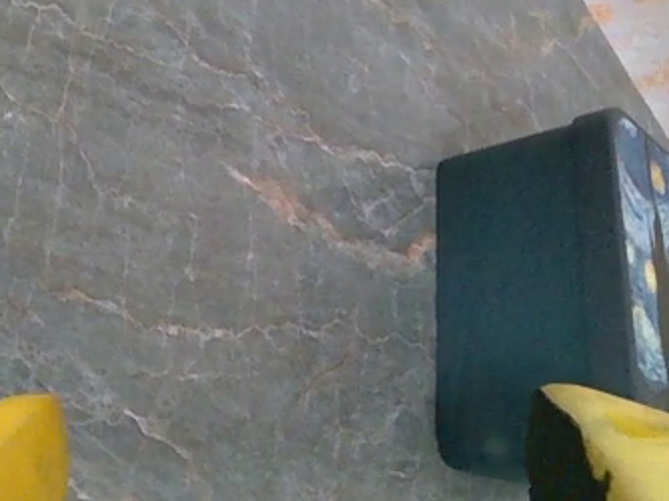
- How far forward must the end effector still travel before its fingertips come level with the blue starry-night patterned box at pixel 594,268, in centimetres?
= 14.9
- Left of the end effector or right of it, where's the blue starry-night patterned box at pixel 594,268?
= right
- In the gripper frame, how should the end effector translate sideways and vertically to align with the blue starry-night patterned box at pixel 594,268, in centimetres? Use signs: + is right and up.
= 10.0, -8.1
